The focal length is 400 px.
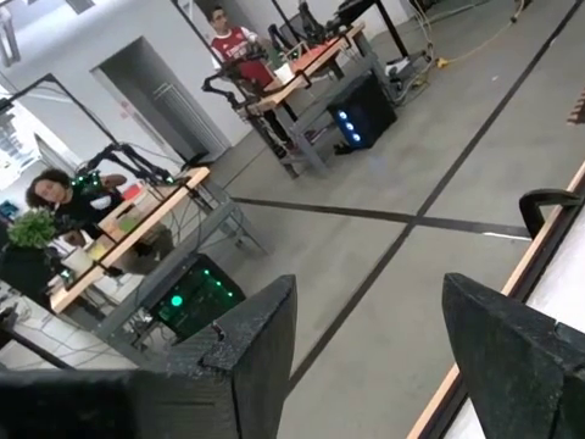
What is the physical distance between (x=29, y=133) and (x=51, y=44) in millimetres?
1313

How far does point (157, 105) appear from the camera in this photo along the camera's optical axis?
5399 mm

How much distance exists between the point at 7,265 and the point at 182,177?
3.594 feet

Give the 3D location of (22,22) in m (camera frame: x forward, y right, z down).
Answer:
(4.630, -2.937, -2.157)

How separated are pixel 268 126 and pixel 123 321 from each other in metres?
2.072

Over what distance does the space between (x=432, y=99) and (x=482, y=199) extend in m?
1.765

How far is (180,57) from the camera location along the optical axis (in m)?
5.380

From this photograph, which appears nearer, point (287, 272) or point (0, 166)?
point (287, 272)

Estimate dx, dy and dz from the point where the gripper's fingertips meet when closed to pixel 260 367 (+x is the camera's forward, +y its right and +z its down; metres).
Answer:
(-0.035, -0.027, 0.007)

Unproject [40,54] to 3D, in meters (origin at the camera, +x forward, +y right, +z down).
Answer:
(4.754, -2.828, -1.869)

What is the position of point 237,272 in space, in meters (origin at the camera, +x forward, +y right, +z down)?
(3.218, -0.434, 0.425)

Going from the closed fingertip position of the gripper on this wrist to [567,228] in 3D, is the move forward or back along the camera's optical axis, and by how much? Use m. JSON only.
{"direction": "forward", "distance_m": 0.501}

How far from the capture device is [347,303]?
2101mm

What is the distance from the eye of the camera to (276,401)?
0.084 meters

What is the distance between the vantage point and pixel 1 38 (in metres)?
4.403

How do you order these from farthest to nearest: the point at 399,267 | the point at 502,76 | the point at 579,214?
the point at 502,76 → the point at 399,267 → the point at 579,214

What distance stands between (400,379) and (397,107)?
9.561 ft

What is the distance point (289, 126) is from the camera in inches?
128.68

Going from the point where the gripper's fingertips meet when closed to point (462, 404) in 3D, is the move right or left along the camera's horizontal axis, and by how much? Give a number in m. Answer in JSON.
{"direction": "right", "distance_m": 0.214}

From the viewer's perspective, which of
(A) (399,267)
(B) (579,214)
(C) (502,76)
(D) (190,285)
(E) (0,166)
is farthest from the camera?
(E) (0,166)

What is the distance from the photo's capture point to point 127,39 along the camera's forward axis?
511.4cm

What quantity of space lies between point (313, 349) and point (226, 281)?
33.53 inches

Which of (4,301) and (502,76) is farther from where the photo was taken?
(502,76)

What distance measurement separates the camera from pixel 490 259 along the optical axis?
1.714m

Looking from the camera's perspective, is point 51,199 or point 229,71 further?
point 229,71

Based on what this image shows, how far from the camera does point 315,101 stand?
340.4 centimetres

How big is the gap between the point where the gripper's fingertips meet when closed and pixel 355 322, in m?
1.937
